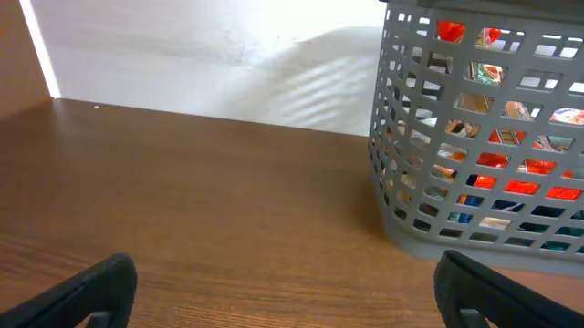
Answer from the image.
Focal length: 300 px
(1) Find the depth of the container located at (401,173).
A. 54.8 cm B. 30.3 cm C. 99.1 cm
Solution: B.
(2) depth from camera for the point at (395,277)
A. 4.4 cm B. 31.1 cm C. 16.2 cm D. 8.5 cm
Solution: B.
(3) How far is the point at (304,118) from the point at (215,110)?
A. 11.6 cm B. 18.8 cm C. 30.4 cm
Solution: B.
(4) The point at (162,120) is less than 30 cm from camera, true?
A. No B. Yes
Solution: A.
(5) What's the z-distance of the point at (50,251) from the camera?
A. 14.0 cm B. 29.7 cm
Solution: B.
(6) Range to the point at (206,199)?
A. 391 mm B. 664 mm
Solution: A.
